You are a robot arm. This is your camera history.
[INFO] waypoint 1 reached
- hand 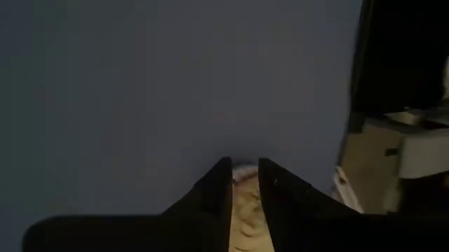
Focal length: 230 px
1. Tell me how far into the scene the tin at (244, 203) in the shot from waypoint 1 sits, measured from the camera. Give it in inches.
7.2 in
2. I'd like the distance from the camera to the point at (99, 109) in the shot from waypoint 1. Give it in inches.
6.4 in
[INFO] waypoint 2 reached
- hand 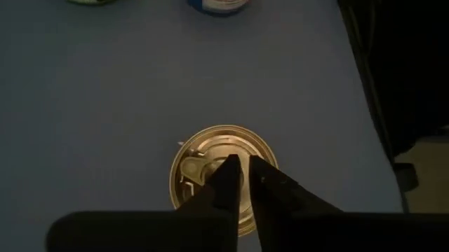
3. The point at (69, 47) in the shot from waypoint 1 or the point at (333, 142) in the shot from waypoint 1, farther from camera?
The point at (333, 142) in the shot from waypoint 1
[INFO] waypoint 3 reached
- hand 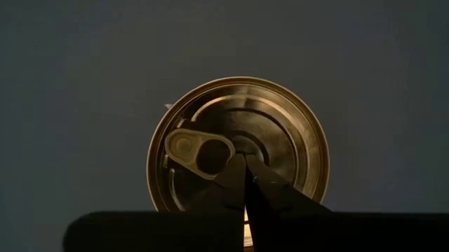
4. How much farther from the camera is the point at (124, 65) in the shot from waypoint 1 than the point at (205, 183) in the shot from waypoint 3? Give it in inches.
1.1 in
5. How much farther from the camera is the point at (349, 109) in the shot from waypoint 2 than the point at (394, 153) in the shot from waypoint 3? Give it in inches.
3.9 in
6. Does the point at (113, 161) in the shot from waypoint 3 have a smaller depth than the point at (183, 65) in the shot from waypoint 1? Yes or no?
Yes
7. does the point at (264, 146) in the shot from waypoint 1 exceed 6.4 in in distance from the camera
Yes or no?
Yes
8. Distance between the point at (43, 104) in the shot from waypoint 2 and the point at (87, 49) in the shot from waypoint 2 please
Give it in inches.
2.3 in
